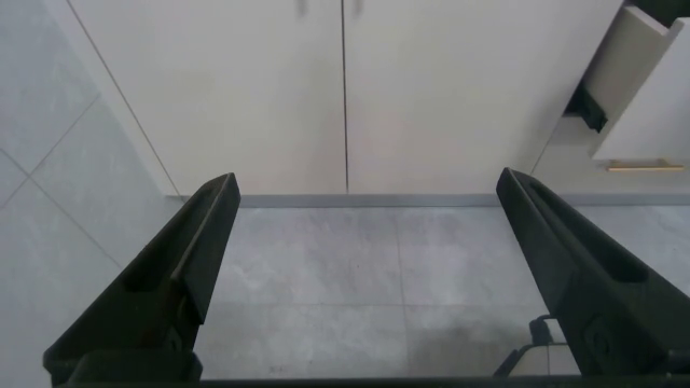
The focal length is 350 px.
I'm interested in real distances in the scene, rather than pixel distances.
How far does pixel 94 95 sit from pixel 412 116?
591mm

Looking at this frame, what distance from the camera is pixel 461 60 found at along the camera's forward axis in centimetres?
59.6

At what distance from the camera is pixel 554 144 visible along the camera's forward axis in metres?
0.74

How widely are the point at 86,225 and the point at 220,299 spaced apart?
329 mm

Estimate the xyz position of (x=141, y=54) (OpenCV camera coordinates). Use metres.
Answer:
(-0.345, -0.242, 0.587)

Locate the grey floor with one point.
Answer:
(356, 280)

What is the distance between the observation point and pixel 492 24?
1.797ft

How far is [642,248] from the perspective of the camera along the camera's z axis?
0.90m

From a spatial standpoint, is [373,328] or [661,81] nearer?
[661,81]

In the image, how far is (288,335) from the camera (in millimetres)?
777

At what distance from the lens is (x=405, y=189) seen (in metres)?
0.86

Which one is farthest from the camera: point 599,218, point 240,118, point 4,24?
point 599,218

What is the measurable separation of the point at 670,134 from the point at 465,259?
1.553ft

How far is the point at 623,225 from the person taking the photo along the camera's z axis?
0.94 meters

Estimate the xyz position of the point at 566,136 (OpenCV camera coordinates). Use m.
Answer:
(0.459, -0.126, 0.722)

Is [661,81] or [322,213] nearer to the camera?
[661,81]

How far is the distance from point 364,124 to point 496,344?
55.1 cm

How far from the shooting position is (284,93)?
64.8cm
